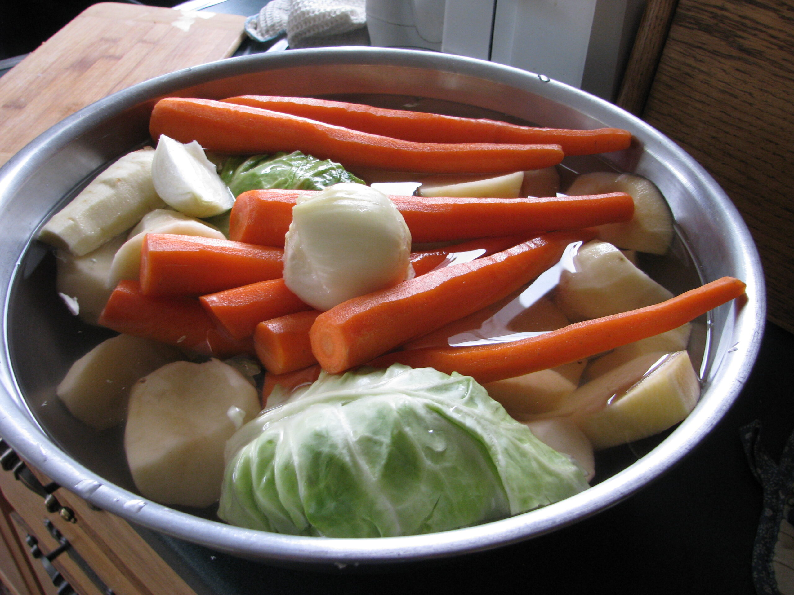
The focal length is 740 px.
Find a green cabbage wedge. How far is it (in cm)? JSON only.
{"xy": [387, 459], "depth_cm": 26.1}
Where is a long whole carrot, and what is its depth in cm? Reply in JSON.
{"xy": [333, 139], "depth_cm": 41.2}
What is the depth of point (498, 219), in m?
0.382
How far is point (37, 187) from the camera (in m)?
0.375
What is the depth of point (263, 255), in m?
0.351
